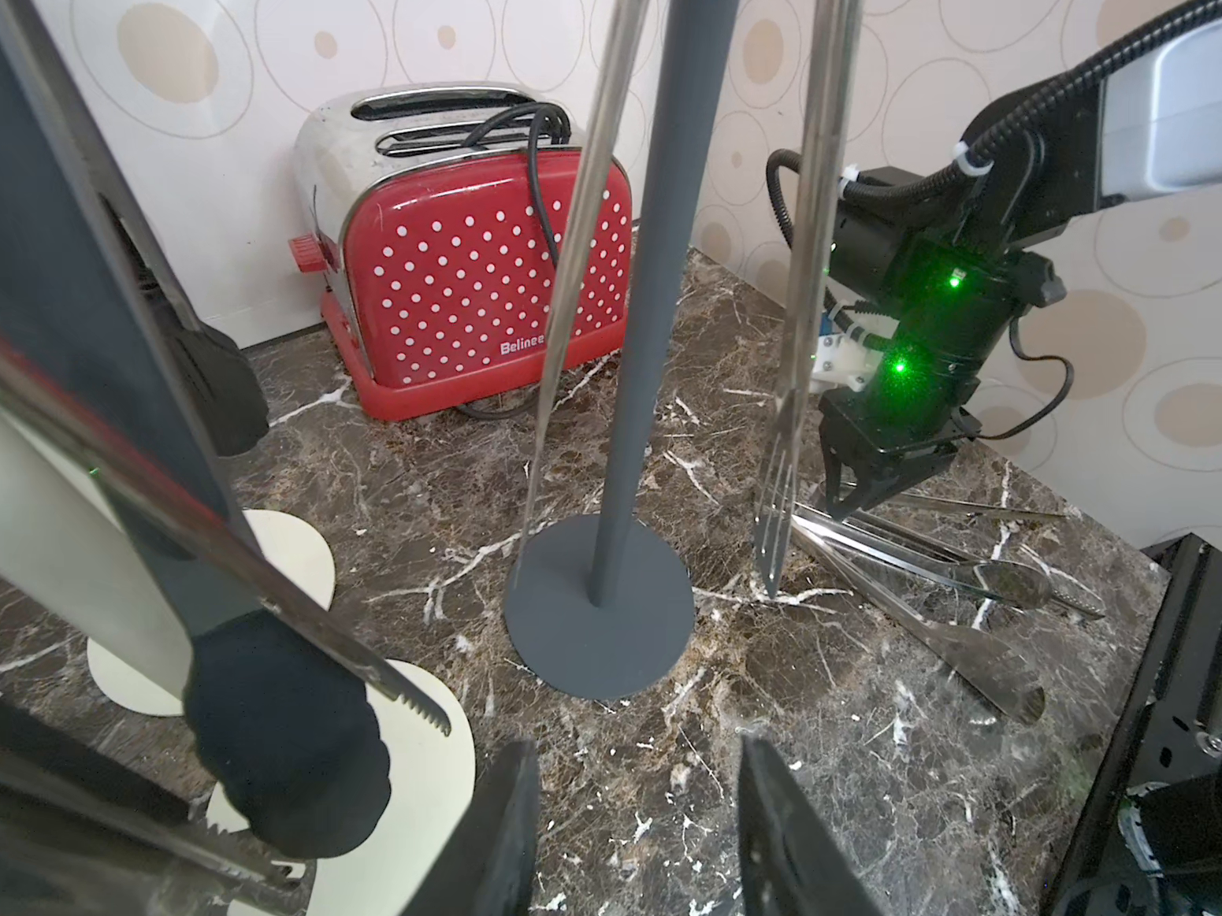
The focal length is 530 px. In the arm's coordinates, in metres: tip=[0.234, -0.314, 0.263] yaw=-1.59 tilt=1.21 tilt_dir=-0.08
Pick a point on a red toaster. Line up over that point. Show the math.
Red toaster: pixel (424, 244)
Spot straight below the gripper: (568, 914)
Offset right in the picture ≈ -0.138 m
Offset up in the picture ≈ 0.340 m
Picture right, in the arm's axes = (cos(yaw), sin(yaw)) = (cos(-1.59), sin(-1.59)) = (-0.019, -1.000)
Picture up, in the arm's axes = (-sin(yaw), cos(yaw)) = (1.000, -0.019)
Move = offset right × picture right + offset up × picture up = -0.138 × (-0.019, -1.000) + 0.340 × (1.000, -0.019) = (0.343, 0.132) m
Goal = tip + move = (0.234, -0.314) + (0.343, 0.132) = (0.577, -0.182) m
Length of the move = √(0.343² + 0.132²) = 0.368 m
Lined up before the move (within 0.02 m)? 0.368 ≥ 0.02, so no
